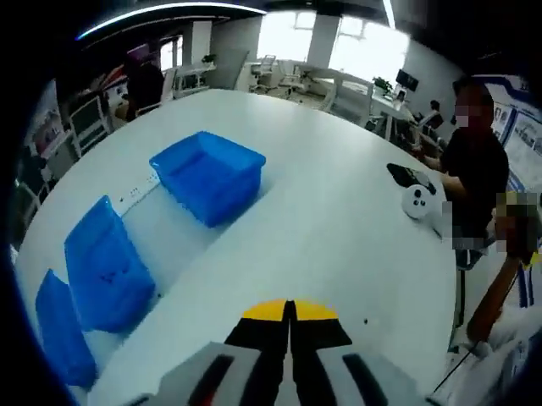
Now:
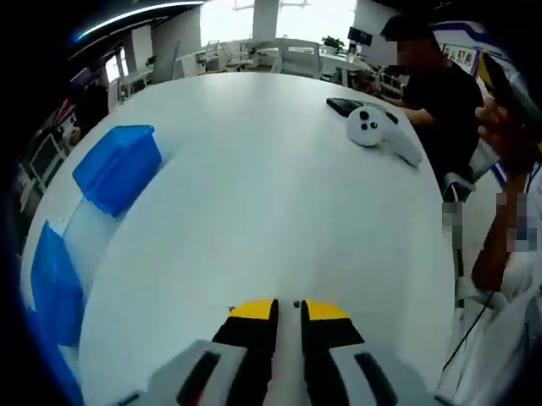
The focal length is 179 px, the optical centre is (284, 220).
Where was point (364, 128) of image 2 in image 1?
[415, 203]
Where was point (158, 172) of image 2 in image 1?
[257, 201]
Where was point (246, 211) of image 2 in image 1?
[339, 258]
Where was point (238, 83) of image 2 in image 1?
[311, 123]
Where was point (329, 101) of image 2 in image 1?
[388, 166]
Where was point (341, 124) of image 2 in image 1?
[396, 192]
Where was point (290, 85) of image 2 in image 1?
[356, 138]
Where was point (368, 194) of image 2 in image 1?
[410, 258]
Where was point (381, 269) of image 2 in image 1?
[410, 309]
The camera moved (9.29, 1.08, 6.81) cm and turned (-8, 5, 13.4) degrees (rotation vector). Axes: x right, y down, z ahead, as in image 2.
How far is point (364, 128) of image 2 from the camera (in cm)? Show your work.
Same point in image 1: (415, 203)
Lens distortion: too large to triangulate
Depth: about 22.4 cm
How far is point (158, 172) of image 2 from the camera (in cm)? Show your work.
Same point in image 1: (257, 201)
Lens distortion: too large to triangulate
Depth: about 18.7 cm
